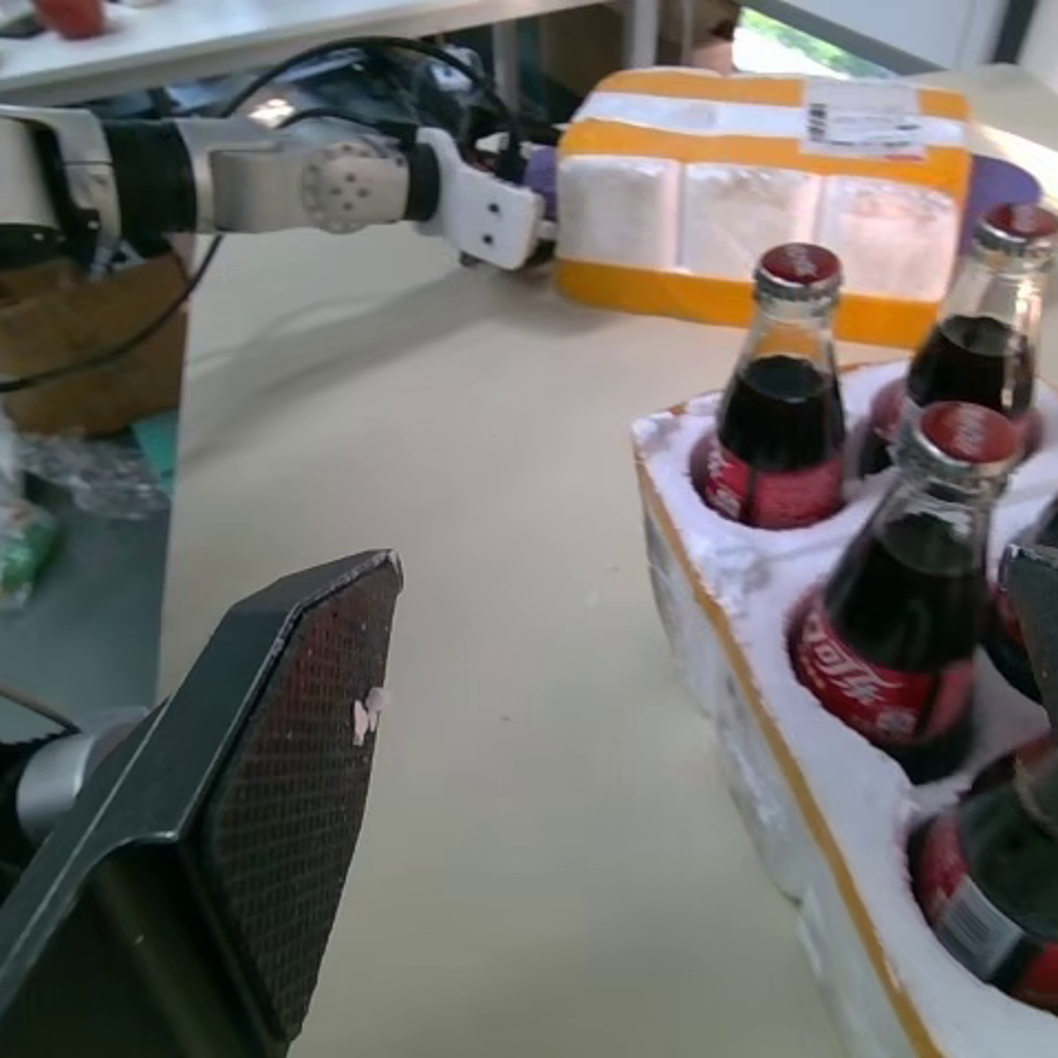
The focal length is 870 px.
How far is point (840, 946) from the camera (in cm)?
24.8
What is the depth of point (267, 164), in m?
0.466
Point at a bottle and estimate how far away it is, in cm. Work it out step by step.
Location: (884, 640)
Edge pixels: (834, 575), (988, 601)
Apparent span = sqrt((988 - 834)^2 + (601 - 575)^2) = 156 px
Actual span ≈ 4.2 cm
Depth = focal length * actual span / apparent span = 870 * 4.2 / 156 = 23.4 cm
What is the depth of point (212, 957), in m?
0.061
